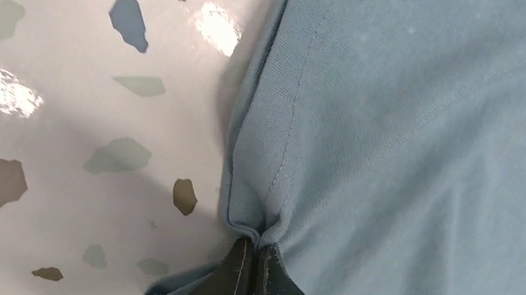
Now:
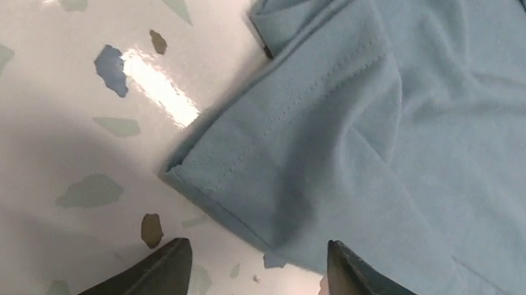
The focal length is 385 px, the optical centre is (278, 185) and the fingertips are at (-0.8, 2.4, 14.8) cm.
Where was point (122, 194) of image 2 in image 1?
[151, 158]
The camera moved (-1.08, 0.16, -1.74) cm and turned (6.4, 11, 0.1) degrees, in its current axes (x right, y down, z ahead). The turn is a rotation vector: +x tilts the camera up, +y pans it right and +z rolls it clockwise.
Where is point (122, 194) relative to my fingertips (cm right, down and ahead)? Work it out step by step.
Same point in image 1: (151, 158)
Lens distortion: small
Without the rotation = (151, 158) rotated by (-6.4, -11, -0.1) degrees = (63, 201)
Disparity in x = 63 - 122 = -59 px
Pixels from centre = 63 - 278 = -215 px
Depth = (focal length * move right - pixels from centre * move ahead) / disparity = (385 * (-1.08) - (-215) * (-1.74)) / (-59) = (-415.8 - 374.1) / (-59) = -789.9 / (-59) = 13.4 cm
Right of the camera = (x - centre x) * depth / focal length = (122 - 278) * 13.4 / 385 = -5.4 cm
Down from the camera = (y - centre y) * depth / focal length = (194 - 185) * 13.4 / 385 = 0.3 cm
Offset = (right, down, depth) - fingertips = (-5.4, 0.3, 13.4) - (-0.8, 2.4, 14.8) = (-4.6, -2.1, -1.4) cm
Would closing now pinch that exact spot? no
